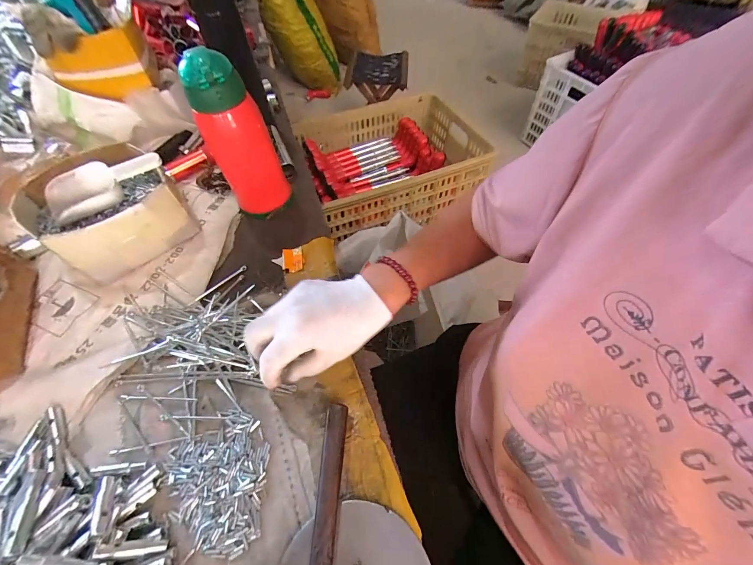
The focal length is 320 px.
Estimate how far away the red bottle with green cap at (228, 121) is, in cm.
42.2
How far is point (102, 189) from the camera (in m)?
0.380
